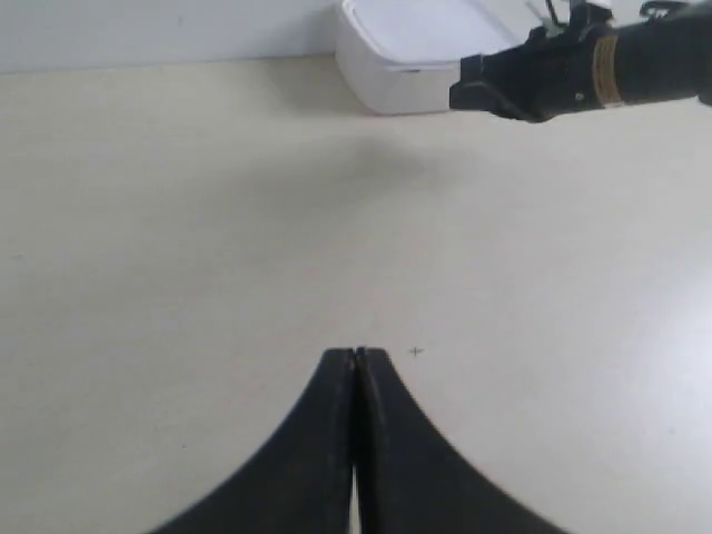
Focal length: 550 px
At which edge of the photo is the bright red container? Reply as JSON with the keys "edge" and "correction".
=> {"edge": "top", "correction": "The container is white, not bright red."}
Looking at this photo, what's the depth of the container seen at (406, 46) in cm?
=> 54 centimeters
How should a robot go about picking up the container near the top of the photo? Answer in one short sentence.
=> Move clear of the other robot arm beside it, then grip the container gently by its rim and keep it level.
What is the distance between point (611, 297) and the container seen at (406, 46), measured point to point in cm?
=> 30 centimeters
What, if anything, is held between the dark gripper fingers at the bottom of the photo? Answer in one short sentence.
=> The gripper isn't holding anything.
